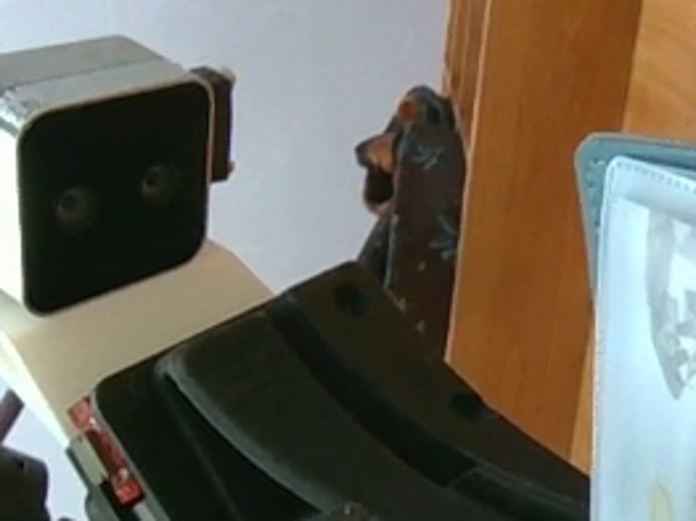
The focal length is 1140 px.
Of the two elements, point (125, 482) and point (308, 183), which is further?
point (308, 183)

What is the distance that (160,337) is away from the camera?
232mm

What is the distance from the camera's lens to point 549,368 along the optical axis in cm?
40.7

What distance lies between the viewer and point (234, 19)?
0.709m

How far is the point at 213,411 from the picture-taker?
20.4 centimetres

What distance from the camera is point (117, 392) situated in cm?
21.1

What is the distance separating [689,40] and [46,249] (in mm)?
175

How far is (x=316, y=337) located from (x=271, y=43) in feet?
1.673

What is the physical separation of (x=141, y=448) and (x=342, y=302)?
50mm

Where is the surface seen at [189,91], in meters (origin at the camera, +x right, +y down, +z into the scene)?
(-0.027, -0.031, 0.227)

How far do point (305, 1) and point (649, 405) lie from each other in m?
0.582

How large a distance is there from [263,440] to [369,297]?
0.044 m

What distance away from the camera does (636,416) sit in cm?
15.2

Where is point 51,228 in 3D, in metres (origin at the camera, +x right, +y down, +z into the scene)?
(-0.050, -0.005, 0.221)

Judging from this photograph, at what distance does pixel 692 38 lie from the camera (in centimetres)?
30.2

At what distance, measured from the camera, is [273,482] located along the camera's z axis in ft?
0.675

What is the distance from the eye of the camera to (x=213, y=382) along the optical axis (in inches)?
8.12

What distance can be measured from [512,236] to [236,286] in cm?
16.8

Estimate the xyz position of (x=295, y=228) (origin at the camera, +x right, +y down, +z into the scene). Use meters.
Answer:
(-0.029, -0.018, 0.740)
